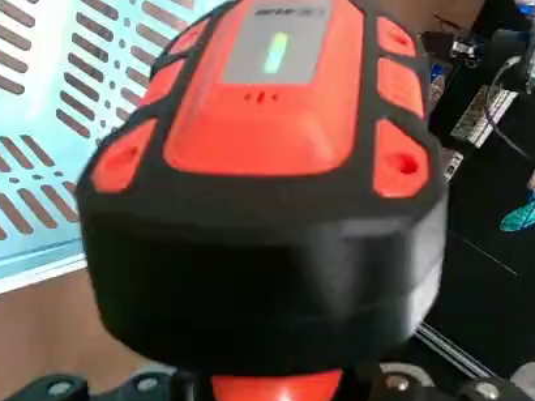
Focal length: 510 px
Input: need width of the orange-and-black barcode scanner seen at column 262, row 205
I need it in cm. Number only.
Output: 5.6
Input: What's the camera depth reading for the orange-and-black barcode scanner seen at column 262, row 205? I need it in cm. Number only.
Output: 7.2
